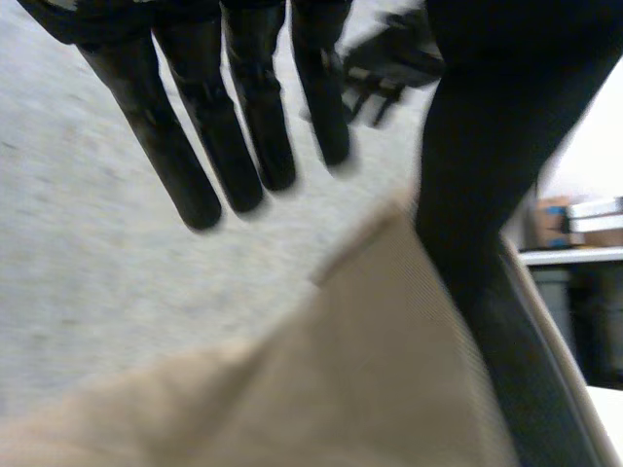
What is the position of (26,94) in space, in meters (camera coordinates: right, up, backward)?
(-0.417, 0.208, -0.553)

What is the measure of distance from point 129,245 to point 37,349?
7.72 inches

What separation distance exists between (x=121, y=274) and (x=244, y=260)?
0.248m

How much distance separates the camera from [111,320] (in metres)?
0.605

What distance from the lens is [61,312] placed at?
1.830 feet

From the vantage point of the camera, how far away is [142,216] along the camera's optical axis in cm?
65.8

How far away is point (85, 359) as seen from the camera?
57.3 centimetres

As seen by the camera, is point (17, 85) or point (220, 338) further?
point (220, 338)

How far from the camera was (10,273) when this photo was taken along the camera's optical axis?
0.519 meters

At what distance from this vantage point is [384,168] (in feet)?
4.041

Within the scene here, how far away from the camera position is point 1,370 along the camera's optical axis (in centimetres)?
50.3

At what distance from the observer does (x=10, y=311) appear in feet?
1.689

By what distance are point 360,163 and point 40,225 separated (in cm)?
82.0

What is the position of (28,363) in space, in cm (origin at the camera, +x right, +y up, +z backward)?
(-39.3, -17.6, -52.4)

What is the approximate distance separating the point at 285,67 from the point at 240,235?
0.454 m

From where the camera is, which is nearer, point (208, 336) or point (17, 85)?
point (17, 85)

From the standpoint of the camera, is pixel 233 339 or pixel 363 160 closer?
pixel 233 339
